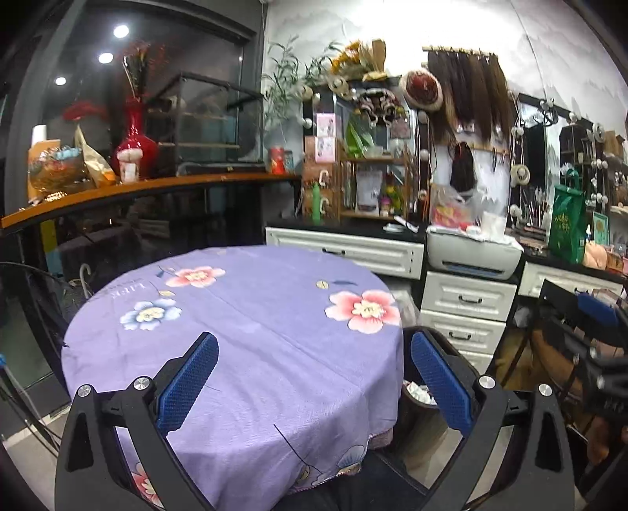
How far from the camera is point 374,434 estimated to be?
29.5cm

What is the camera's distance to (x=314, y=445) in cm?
21.1

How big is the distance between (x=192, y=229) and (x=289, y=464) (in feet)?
5.912

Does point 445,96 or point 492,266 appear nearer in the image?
point 492,266

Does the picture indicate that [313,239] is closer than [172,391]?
No

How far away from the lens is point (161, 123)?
855mm

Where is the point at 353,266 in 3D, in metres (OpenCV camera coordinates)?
(0.107, 0.007, 0.676)

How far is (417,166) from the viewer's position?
109.7 centimetres

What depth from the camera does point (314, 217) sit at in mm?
1258

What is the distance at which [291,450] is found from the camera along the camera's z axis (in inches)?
7.75

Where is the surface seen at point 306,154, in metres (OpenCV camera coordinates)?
(-0.050, -0.634, 1.295)

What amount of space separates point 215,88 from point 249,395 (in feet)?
4.512

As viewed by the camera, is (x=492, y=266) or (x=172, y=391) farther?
(x=492, y=266)

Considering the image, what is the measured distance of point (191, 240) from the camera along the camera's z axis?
1.676 meters

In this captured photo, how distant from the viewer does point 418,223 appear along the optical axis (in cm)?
112.5

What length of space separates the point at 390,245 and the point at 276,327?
0.710 meters

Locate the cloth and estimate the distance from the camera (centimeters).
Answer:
(255, 334), 36.9 centimeters

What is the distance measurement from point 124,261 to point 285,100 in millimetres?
1501
